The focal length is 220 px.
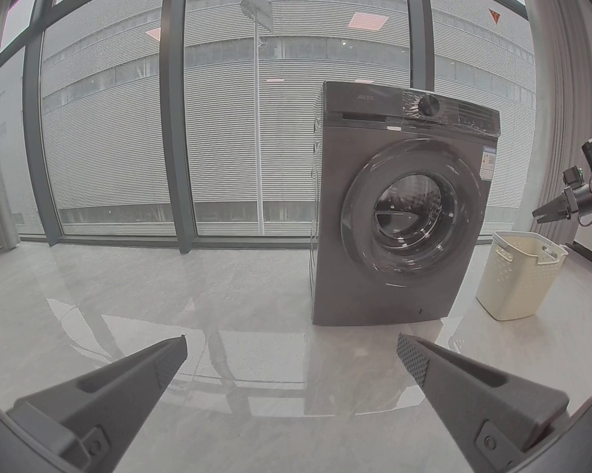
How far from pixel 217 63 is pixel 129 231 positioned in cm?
136.3

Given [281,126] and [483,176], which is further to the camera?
[281,126]

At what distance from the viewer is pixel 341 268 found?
71.4 centimetres

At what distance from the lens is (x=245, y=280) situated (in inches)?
43.90

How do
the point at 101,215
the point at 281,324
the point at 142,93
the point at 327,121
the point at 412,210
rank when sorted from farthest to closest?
the point at 101,215
the point at 142,93
the point at 281,324
the point at 412,210
the point at 327,121

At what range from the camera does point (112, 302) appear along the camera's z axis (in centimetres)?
87.1

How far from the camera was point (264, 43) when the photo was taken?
0.993 meters

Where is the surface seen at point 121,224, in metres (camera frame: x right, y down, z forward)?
(-1.356, -0.081, 1.435)

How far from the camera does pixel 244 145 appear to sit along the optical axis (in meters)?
1.251

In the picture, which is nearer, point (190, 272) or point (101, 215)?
point (190, 272)

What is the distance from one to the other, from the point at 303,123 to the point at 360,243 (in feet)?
2.867

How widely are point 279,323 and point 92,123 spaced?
1798 millimetres

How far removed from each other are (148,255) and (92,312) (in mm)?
595

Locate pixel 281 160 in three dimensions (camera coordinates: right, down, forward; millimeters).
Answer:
(-85, -463, 1292)

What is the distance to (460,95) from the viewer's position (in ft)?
3.345

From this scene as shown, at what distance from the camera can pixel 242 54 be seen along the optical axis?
1016 millimetres

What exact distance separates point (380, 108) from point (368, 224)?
1.078ft

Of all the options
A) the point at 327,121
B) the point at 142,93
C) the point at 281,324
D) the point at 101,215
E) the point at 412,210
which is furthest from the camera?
the point at 101,215

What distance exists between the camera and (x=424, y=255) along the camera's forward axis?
69.9cm

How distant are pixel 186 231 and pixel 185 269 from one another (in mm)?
284

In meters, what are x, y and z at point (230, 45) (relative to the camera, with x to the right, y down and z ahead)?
(-0.372, -1.106, 0.988)

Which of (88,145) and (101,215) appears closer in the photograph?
(88,145)

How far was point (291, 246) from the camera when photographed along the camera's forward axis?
145.4 cm
